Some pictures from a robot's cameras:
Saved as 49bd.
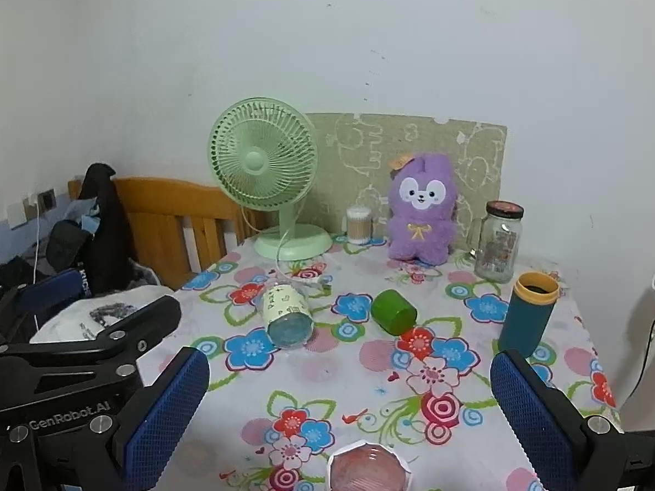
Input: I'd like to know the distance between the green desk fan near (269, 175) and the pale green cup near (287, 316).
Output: 0.277 m
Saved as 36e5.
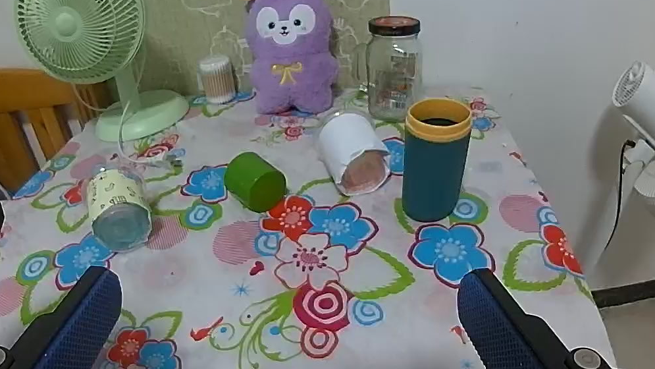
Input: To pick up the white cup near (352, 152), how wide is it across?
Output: 0.064 m
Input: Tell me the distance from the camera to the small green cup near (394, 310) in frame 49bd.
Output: 0.444 m
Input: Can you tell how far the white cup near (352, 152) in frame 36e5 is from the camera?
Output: 0.398 m
